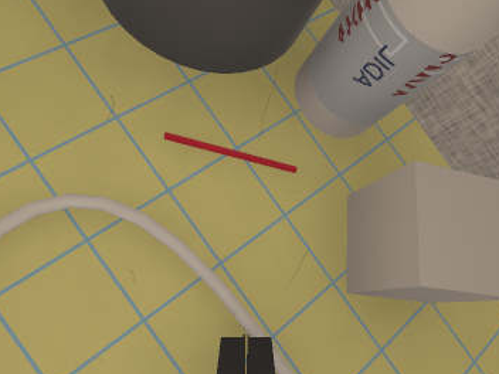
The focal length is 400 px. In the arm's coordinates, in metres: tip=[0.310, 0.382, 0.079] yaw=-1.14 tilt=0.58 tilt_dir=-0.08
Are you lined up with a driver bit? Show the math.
Driver bit: pixel (228, 152)
Going straight down, the gripper lands at: (241, 354)
Gap right in the image ~ -0.007 m
Gap up in the image ~ 0.080 m
Image right, in the arm's axes = (cos(yaw), sin(yaw)) = (cos(-1.14), sin(-1.14)) = (0.418, -0.909)
Image up, in the arm's axes = (-sin(yaw), cos(yaw)) = (0.909, 0.418)
Move = gap right * image right + gap up * image up = -0.007 * (0.418, -0.909) + 0.080 * (0.909, 0.418) = (0.070, 0.040) m
New position = tip + move = (0.310, 0.382) + (0.070, 0.040) = (0.380, 0.422) m
Distance to move = sqrt(0.070**2 + 0.040**2) = 0.081 m
Lined up (within 0.02 m)? 0.081 >= 0.02, so no
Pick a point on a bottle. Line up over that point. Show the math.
Bottle: pixel (406, 36)
Going straight down, the gripper lands at: (241, 354)
Gap right in the image ~ 0.034 m
Gap up in the image ~ 0.101 m
Image right, in the arm's axes = (cos(yaw), sin(yaw)) = (cos(-1.14), sin(-1.14)) = (0.418, -0.909)
Image up, in the arm's axes = (-sin(yaw), cos(yaw)) = (0.909, 0.418)
Move = gap right * image right + gap up * image up = 0.034 * (0.418, -0.909) + 0.101 * (0.909, 0.418) = (0.106, 0.011) m
New position = tip + move = (0.310, 0.382) + (0.106, 0.011) = (0.416, 0.393) m
Distance to move = sqrt(0.106**2 + 0.011**2) = 0.107 m
Lined up before the move (within 0.02 m)? 0.107 >= 0.02, so no
